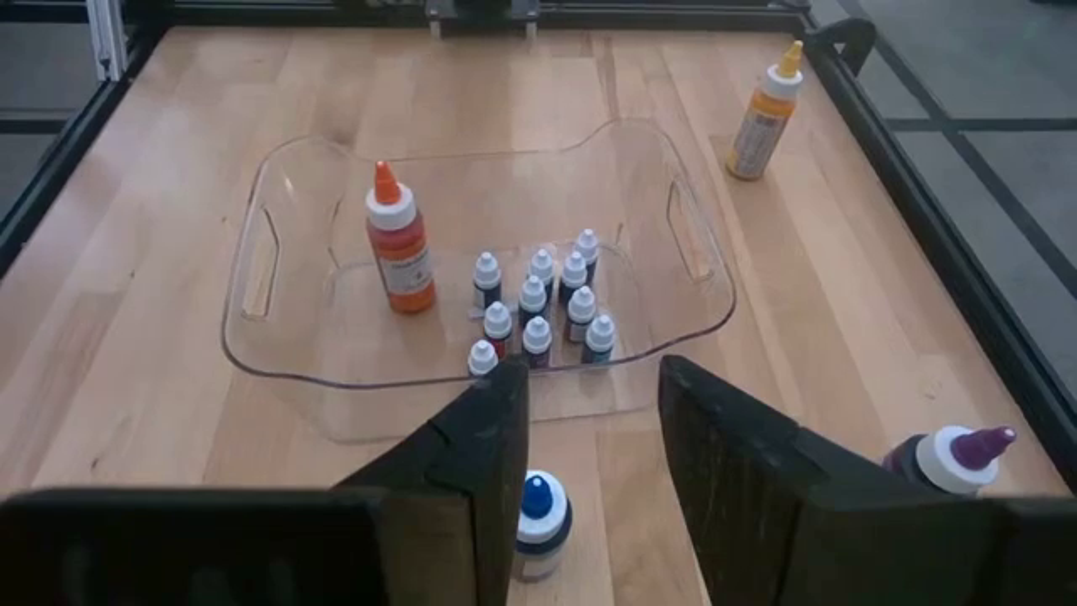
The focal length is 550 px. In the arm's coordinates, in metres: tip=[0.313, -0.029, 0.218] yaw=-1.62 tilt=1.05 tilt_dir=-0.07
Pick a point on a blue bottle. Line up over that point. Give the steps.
Blue bottle: pixel (537, 515)
Spot straight below the gripper: below the picture
Gap right in the picture ≈ -0.005 m
Gap up in the picture ≈ 0.023 m
Picture right, in the arm's axes = (cos(yaw), sin(yaw)) = (cos(-1.62), sin(-1.62)) = (-0.049, -0.999)
Picture up, in the arm's axes = (-sin(yaw), cos(yaw)) = (0.999, -0.049)
Move = gap right × picture right + gap up × picture up = -0.005 × (-0.049, -0.999) + 0.023 × (0.999, -0.049) = (0.023, 0.004) m
Goal = tip + move = (0.313, -0.029) + (0.023, 0.004) = (0.336, -0.025) m
Distance to move = √(0.023² + 0.004²) = 0.023 m
Lined up before the move (within 0.02 m)? 0.023 ≥ 0.02, so no
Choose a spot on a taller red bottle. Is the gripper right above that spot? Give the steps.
Taller red bottle: pixel (399, 244)
Spot straight below the gripper: below the picture
Gap right in the picture ≈ -0.090 m
Gap up in the picture ≈ 0.185 m
Picture right, in the arm's axes = (cos(yaw), sin(yaw)) = (cos(-1.62), sin(-1.62)) = (-0.049, -0.999)
Picture up, in the arm's axes = (-sin(yaw), cos(yaw)) = (0.999, -0.049)
Move = gap right × picture right + gap up × picture up = -0.090 × (-0.049, -0.999) + 0.185 × (0.999, -0.049) = (0.189, 0.081) m
Goal = tip + move = (0.313, -0.029) + (0.189, 0.081) = (0.502, 0.052) m
Distance to move = √(0.189² + 0.081²) = 0.206 m
Lined up (within 0.02 m)? 0.206 ≥ 0.02, so no
